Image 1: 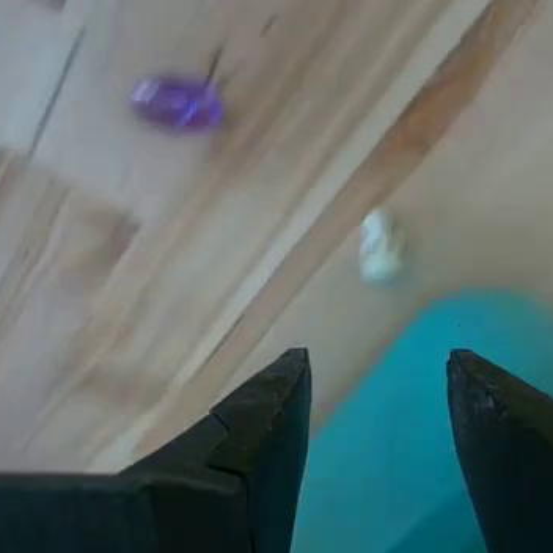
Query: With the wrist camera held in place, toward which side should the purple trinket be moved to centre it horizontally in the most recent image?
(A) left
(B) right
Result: (B)
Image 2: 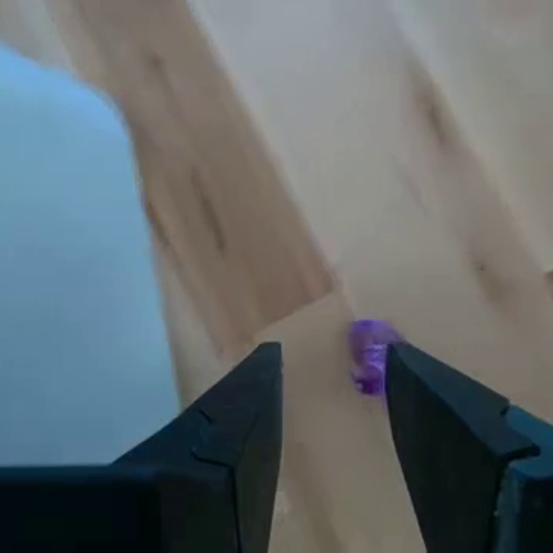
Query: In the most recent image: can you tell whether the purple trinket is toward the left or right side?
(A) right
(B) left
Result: (A)
